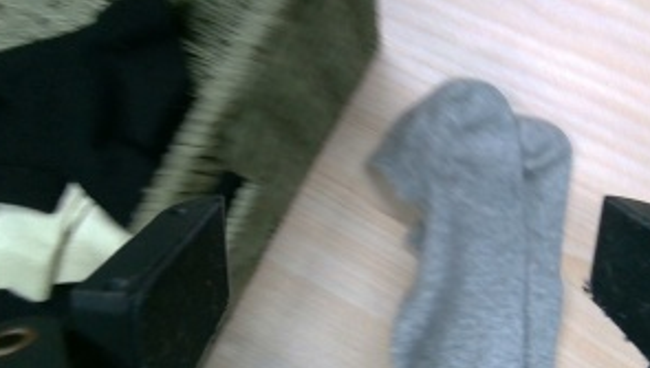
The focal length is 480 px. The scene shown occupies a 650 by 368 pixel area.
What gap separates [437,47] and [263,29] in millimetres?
137

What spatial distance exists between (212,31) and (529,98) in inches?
6.24

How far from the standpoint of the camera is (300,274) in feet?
0.770

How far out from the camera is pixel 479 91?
8.24 inches

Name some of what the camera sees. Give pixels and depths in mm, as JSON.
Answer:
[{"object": "grey sock", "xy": [479, 258], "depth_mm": 218}]

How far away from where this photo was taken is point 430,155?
0.212 metres

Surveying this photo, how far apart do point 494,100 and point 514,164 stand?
0.099 ft

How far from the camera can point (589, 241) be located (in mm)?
214

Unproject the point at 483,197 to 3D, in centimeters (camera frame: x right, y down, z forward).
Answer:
(7.2, 0.6, 21.3)

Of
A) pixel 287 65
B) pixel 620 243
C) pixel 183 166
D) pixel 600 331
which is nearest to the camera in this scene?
pixel 620 243

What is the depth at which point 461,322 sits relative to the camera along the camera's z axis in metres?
0.220

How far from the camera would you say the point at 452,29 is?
23.1cm

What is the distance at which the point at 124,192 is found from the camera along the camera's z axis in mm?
213

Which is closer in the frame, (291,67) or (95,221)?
(291,67)

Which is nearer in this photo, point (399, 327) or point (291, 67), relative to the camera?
point (291, 67)

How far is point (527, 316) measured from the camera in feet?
0.703

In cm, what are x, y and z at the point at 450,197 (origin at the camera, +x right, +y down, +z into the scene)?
(5.7, 0.6, 21.3)

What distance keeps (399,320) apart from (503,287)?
51mm
